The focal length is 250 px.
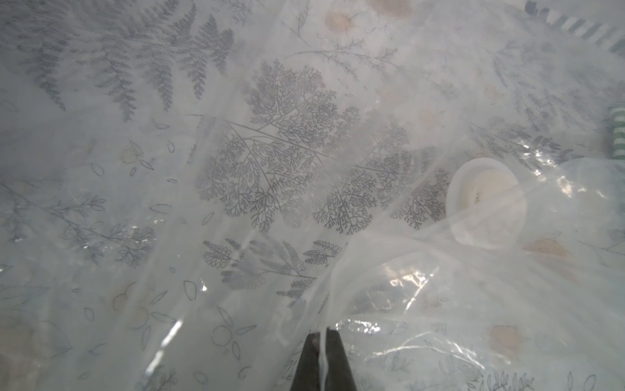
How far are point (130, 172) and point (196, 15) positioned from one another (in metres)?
0.104

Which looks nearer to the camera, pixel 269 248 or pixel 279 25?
pixel 269 248

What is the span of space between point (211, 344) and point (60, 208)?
3.45 inches

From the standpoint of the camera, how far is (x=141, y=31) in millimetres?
148

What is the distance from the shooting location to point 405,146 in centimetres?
16.0

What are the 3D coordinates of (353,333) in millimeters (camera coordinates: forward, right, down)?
(121, 20, 63)

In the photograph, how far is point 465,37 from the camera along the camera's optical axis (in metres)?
0.208

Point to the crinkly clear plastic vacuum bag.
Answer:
[401,285]

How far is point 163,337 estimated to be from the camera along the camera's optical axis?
0.344 feet

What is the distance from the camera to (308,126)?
151 millimetres

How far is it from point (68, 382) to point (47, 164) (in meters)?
0.087

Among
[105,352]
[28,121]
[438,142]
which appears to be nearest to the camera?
[105,352]

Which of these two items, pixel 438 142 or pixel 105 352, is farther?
pixel 438 142

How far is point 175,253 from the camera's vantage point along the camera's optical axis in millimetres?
115

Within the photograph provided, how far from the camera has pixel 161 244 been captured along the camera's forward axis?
0.115 metres

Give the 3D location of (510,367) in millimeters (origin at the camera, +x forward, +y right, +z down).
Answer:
(129, 106, 86)

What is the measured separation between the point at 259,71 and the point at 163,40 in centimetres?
5.6

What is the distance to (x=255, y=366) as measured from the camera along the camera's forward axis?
0.353ft
